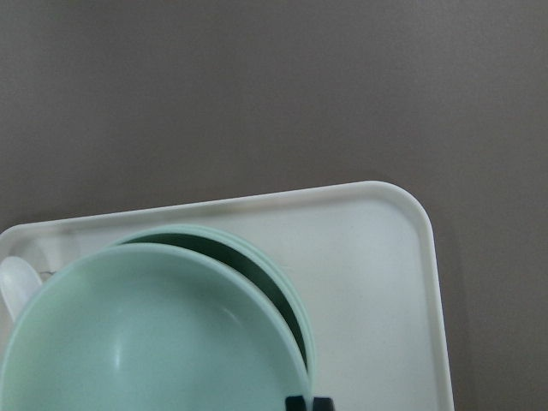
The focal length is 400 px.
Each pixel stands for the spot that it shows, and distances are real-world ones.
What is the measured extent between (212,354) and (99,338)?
5.9 cm

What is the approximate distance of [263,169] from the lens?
0.258 m

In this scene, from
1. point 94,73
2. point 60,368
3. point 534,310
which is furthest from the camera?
point 94,73

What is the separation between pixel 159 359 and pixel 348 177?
150 mm

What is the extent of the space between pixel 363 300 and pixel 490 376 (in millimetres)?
84

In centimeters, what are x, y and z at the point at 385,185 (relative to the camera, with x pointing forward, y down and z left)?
(23.5, -1.1, -6.6)

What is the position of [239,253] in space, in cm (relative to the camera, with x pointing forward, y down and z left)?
(25.6, 3.2, 2.3)

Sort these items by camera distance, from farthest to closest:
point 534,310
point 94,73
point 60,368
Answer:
point 94,73, point 534,310, point 60,368

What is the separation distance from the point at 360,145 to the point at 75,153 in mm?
200

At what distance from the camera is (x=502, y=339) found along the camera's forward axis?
23.1 cm

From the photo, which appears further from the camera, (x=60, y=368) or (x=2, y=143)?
(x=2, y=143)

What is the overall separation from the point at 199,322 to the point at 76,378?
0.220 feet

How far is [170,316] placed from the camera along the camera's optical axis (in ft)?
0.684

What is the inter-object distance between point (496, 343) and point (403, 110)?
14.9 centimetres

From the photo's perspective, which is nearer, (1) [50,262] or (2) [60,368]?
(2) [60,368]

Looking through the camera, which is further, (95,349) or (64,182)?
(64,182)

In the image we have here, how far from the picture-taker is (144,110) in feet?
0.900

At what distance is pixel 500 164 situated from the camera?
0.760 ft

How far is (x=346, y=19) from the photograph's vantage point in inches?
9.79

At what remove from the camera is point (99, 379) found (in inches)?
8.00

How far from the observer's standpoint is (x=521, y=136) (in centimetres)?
23.0

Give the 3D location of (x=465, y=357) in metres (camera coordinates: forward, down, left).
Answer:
(0.235, 0.091, -0.113)

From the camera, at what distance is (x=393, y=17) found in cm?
24.3
